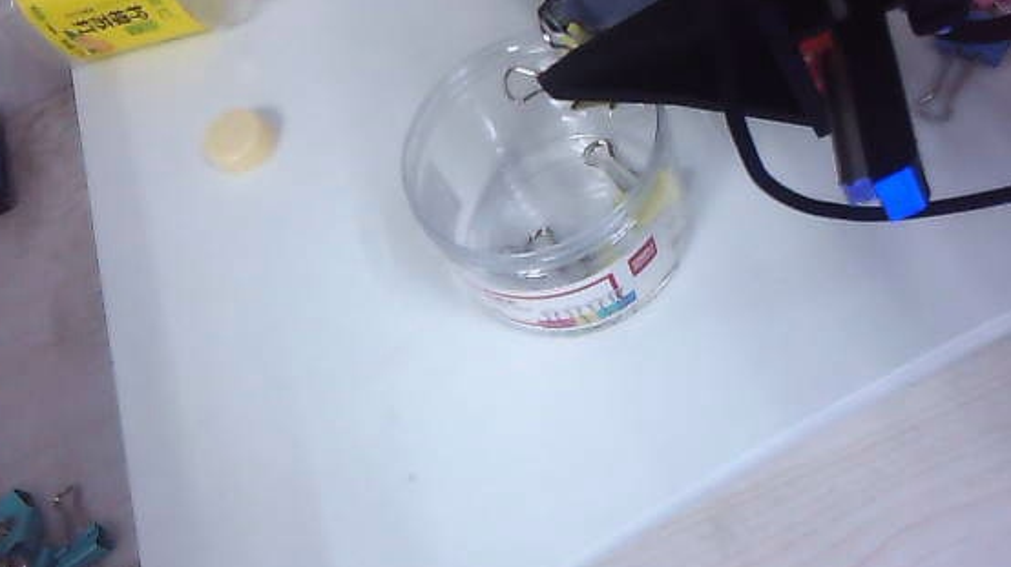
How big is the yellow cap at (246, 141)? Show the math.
Real size ≈ 3.5 cm
Opposite edges: (205, 141), (276, 141)
Size in the image = 276 - 205 = 71 px
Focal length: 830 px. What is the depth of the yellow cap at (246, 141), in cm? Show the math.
Distance = focal length * real size / size in the image = 830 * 3.5 / 71 = 40.9 cm
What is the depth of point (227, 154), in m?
0.415
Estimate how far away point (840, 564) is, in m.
0.331
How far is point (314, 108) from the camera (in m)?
0.428
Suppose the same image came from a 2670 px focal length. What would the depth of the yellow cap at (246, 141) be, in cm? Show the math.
Distance = focal length * real size / size in the image = 2670 * 3.5 / 71 = 131.6 cm
